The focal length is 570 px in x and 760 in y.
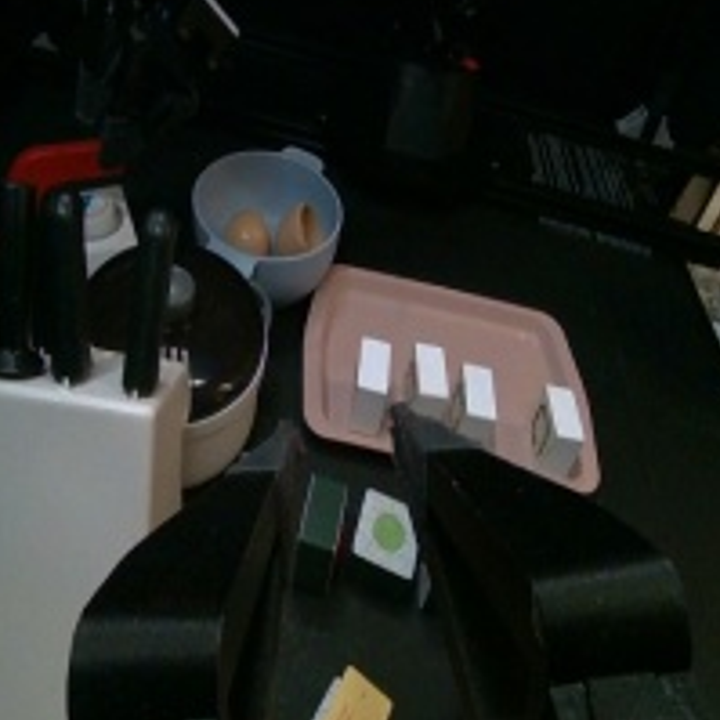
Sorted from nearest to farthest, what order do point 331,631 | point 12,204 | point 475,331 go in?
point 12,204, point 331,631, point 475,331

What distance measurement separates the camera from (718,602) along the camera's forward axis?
1.310 feet

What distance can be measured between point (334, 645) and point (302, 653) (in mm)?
19

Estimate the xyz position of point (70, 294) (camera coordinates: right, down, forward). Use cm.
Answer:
(-11.1, -1.9, 21.3)

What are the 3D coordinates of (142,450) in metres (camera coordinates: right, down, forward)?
(-0.083, 0.026, 0.214)

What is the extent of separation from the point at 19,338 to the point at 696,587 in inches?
16.93

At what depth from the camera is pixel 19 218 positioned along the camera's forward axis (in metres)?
0.21

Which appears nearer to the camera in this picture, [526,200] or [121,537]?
[121,537]

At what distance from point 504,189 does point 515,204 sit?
0.056 ft

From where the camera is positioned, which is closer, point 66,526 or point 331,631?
point 66,526

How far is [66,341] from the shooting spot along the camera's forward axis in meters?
0.21

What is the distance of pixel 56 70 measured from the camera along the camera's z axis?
608 millimetres

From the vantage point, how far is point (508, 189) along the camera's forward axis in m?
0.63

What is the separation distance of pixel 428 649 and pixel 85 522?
0.20m

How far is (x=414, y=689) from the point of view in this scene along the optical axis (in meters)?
0.32

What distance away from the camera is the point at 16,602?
215mm

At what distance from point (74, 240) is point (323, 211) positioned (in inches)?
11.60

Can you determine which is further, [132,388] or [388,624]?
[388,624]

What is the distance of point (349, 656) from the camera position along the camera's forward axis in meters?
0.32

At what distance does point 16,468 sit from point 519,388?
0.37 m

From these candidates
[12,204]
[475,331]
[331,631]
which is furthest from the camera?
[475,331]

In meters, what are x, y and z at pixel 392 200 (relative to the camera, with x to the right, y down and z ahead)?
(0.034, -0.126, 0.597)

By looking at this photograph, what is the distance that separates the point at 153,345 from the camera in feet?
0.72
